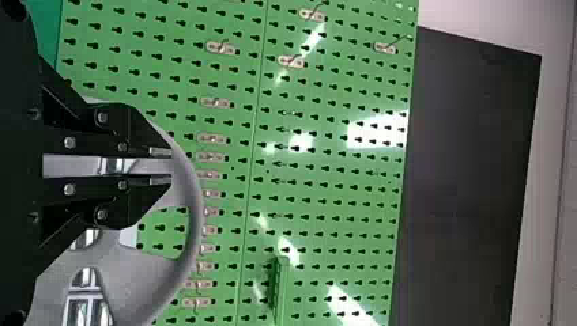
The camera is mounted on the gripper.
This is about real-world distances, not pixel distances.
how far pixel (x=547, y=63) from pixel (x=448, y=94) 0.589 metres
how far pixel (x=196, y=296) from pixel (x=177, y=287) 0.470 metres
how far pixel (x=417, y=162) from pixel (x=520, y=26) 0.774 metres
